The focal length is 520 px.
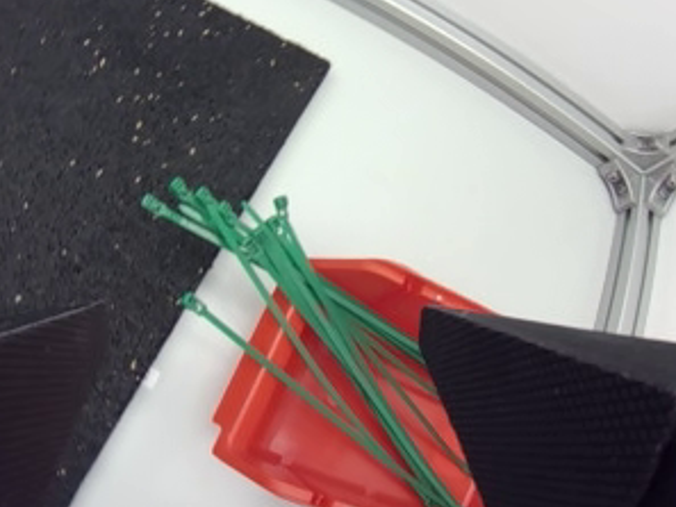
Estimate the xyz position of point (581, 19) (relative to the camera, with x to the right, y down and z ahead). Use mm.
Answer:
(244, -215, 426)

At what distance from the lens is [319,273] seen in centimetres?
33.3

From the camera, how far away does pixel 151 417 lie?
34.9 cm

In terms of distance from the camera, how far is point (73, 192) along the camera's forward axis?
0.36 metres

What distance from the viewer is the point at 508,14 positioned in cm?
46.3

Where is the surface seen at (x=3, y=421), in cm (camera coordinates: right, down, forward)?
(-4.8, 2.7, 6.2)

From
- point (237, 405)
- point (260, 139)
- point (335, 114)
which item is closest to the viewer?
point (237, 405)

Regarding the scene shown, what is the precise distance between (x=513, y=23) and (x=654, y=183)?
231 millimetres

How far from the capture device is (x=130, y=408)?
0.35 metres

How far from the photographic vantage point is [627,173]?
503 millimetres

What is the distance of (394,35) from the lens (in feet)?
1.63

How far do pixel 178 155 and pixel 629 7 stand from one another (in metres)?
0.43

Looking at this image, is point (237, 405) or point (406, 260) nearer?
point (237, 405)

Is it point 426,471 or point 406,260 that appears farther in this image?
point 406,260

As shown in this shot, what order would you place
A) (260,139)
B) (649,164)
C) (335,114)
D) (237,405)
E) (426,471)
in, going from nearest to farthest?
(237,405)
(426,471)
(260,139)
(335,114)
(649,164)

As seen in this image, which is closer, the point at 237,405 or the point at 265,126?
the point at 237,405

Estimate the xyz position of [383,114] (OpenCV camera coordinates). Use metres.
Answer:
(0.044, -0.127, 0.467)

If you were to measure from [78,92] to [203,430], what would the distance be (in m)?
0.29

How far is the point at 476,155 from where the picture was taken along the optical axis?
48.7cm

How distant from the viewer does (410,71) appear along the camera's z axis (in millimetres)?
491

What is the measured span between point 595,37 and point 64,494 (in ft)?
1.98

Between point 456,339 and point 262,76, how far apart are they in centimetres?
38.3

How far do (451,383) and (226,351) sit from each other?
30.4cm
